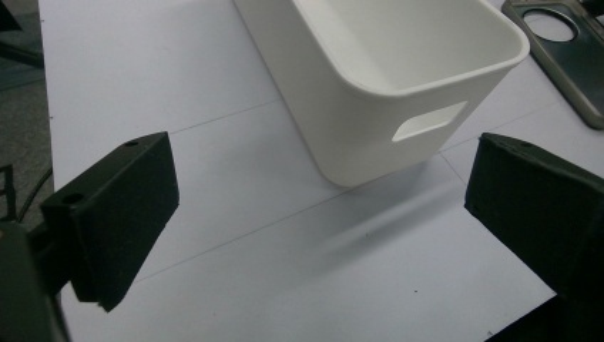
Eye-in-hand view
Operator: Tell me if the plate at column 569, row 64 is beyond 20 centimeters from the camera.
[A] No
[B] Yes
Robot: B
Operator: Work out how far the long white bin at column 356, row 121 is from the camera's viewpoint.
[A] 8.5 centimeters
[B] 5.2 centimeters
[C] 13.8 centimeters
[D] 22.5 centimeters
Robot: C
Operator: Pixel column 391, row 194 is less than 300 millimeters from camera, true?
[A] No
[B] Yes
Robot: B
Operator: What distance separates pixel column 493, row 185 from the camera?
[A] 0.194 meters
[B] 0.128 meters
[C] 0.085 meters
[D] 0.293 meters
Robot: C
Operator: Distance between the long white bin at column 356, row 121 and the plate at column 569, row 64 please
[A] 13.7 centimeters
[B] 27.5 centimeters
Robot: B
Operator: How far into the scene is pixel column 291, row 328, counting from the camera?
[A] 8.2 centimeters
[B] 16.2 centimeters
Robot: B
